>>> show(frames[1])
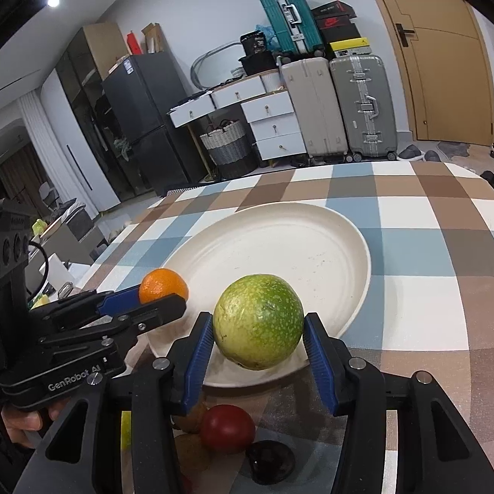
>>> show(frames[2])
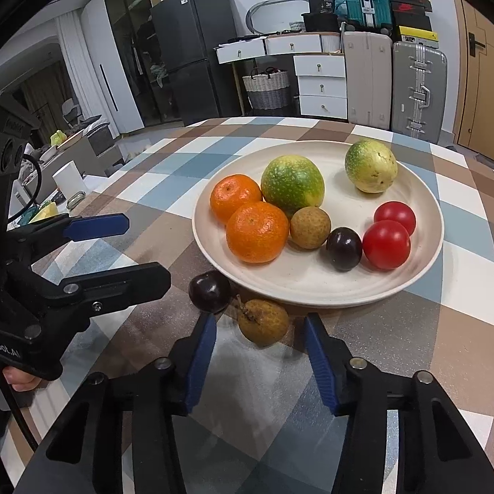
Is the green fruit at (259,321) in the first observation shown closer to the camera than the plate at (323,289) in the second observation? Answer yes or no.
yes
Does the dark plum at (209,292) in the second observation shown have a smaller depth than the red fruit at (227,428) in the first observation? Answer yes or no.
no
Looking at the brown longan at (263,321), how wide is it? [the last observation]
0.028 m
